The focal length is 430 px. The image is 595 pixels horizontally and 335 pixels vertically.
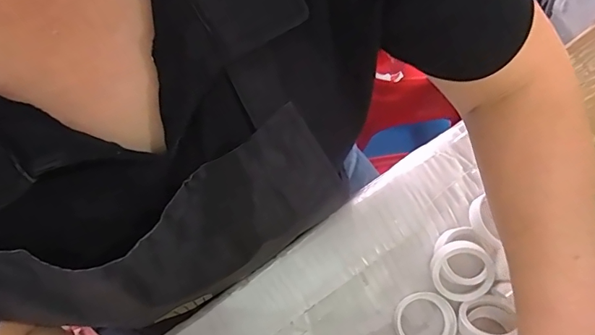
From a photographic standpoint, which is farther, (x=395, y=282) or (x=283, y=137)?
(x=395, y=282)

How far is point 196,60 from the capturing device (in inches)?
7.58

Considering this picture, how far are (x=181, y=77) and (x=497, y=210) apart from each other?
0.238 m

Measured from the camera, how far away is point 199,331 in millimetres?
375

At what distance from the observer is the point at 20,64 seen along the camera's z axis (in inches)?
6.99

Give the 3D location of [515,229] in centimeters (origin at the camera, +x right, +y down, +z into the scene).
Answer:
(14.9, 4.3, 29.1)

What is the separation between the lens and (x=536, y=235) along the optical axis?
0.278 metres

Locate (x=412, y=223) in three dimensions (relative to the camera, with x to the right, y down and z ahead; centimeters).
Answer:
(10.9, 5.4, 40.4)

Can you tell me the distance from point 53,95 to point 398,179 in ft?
1.022

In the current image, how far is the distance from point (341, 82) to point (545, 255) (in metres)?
0.171

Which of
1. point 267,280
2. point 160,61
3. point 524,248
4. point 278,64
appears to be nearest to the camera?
point 160,61

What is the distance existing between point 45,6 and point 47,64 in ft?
0.073

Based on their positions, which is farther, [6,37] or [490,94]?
[490,94]

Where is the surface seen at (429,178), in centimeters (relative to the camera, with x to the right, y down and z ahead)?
(12.8, 1.2, 41.9)

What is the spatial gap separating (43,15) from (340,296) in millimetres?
307

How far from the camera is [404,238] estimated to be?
0.399m

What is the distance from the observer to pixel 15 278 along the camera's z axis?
0.217 meters

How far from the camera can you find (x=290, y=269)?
393 millimetres

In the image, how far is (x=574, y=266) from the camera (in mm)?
266

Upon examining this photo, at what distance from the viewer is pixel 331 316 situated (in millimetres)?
380

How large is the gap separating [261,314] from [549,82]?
0.946ft

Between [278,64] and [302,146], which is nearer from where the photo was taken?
[278,64]

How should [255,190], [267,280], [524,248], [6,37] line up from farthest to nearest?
[267,280] → [524,248] → [255,190] → [6,37]
